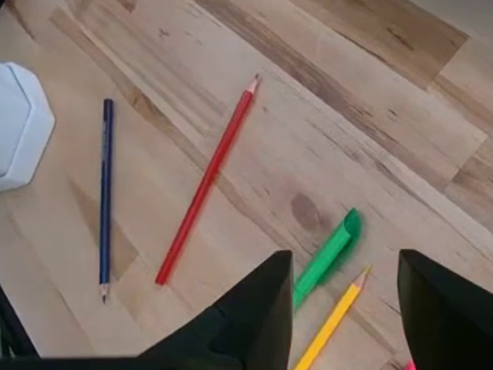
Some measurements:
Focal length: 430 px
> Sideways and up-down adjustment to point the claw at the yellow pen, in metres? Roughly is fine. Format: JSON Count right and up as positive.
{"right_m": 0.02, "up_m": -0.09}
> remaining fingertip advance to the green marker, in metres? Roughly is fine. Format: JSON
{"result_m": 0.14}
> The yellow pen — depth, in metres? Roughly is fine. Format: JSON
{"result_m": 0.27}
